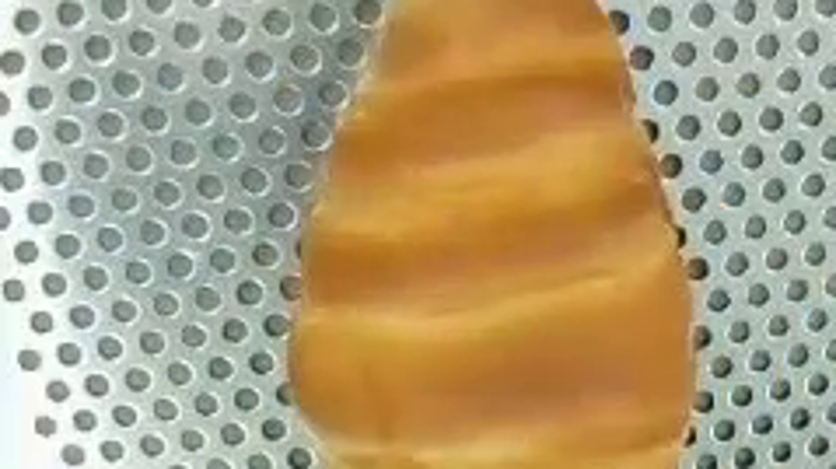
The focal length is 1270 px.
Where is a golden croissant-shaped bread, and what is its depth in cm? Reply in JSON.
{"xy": [491, 327], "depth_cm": 19.7}
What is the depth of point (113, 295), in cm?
23.0
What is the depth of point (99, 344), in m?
0.23
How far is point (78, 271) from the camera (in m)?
0.23
